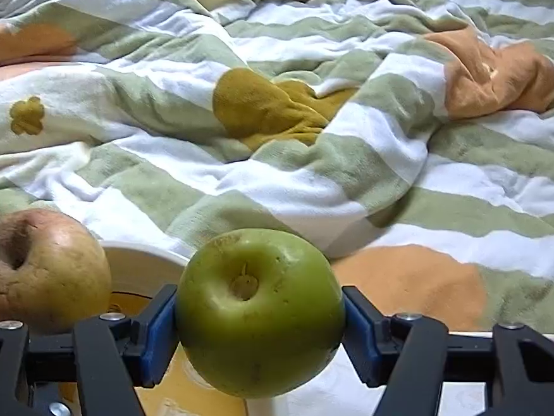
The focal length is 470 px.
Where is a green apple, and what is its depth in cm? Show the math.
Location: (258, 297)
Endpoints: (176, 313), (343, 313)
Apparent span = 343 − 176 = 167 px
Actual span ≈ 4.4 cm
Distance = focal length × actual span / apparent span = 470 × 4.4 / 167 = 12.4 cm
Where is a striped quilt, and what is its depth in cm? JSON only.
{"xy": [487, 155], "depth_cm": 57.6}
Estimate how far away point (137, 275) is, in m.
0.246
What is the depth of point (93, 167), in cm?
61.4
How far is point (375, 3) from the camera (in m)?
0.810
